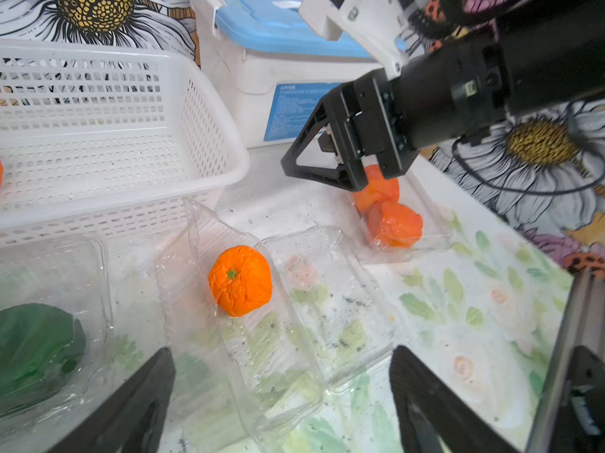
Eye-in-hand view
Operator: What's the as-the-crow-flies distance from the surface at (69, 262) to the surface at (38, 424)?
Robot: From the surface at (69, 262) to the surface at (38, 424) it is 0.131 metres.
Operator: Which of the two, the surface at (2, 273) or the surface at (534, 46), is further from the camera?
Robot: Of the surface at (2, 273) and the surface at (534, 46), the one with the larger depth is the surface at (2, 273).
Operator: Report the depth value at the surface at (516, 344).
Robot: The surface at (516, 344) is at a depth of 0.366 metres.
